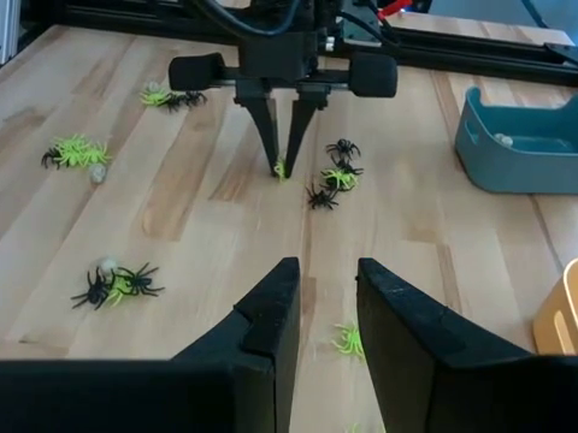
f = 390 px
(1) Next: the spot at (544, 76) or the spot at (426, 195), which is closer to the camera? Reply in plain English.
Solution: Between the spot at (426, 195) and the spot at (544, 76), the nearer to the camera turns out to be the spot at (426, 195).
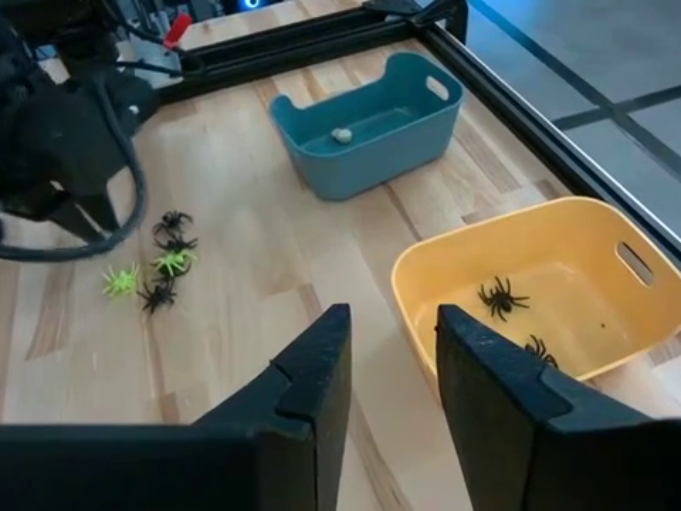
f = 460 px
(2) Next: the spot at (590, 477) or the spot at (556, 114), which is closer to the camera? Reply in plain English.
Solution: Between the spot at (556, 114) and the spot at (590, 477), the nearer to the camera turns out to be the spot at (590, 477).
